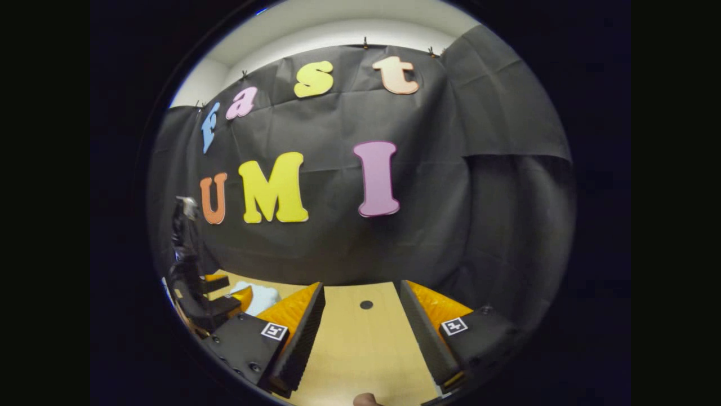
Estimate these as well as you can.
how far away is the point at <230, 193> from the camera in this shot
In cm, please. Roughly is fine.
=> I'd estimate 67 centimeters.
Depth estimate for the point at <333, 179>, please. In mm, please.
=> Roughly 657 millimeters from the viewpoint.
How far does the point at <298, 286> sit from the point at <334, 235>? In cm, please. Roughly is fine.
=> Somewhere around 37 centimeters.
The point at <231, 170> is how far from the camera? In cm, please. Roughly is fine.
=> I'd estimate 66 centimeters.
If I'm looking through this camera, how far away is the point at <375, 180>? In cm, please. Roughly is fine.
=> Depth: 65 centimeters.
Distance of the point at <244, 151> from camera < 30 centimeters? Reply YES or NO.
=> NO
